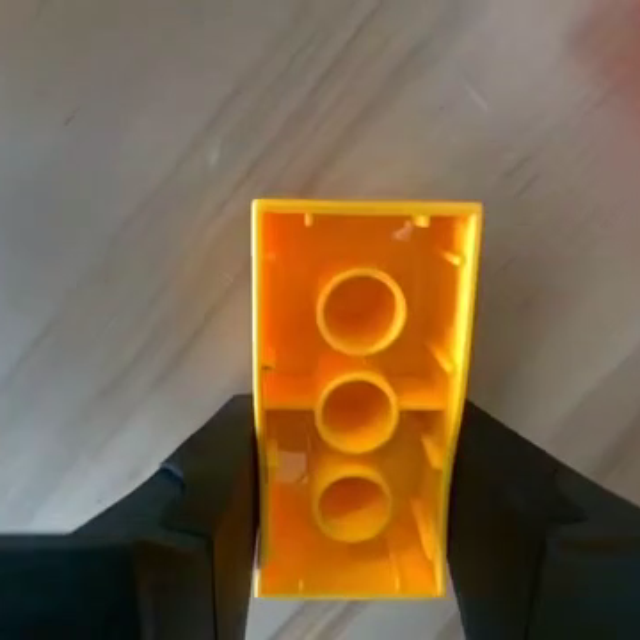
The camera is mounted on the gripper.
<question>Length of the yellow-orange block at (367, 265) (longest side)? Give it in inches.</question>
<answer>2.4 inches.</answer>
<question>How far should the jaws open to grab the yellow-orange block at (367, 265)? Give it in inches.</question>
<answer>That'd be about 1.2 inches.</answer>
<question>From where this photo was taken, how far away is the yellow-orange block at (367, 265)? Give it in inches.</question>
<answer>Somewhere near 3.3 inches.</answer>
